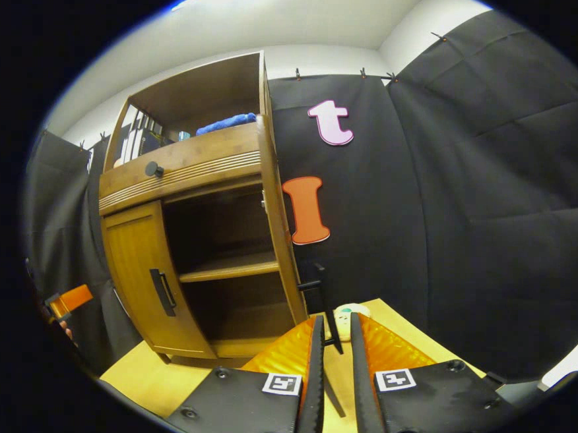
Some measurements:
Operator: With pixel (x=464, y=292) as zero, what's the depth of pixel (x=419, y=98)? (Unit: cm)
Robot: 18.2 cm.
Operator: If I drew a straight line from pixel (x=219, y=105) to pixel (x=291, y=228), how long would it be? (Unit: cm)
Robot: 79.2 cm.
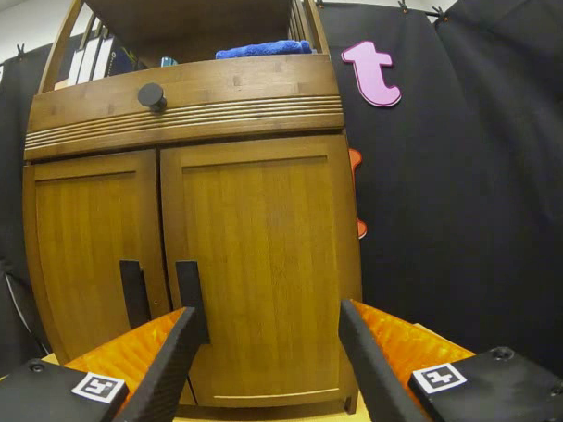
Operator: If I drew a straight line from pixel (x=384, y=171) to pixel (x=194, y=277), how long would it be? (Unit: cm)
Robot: 78.3 cm.
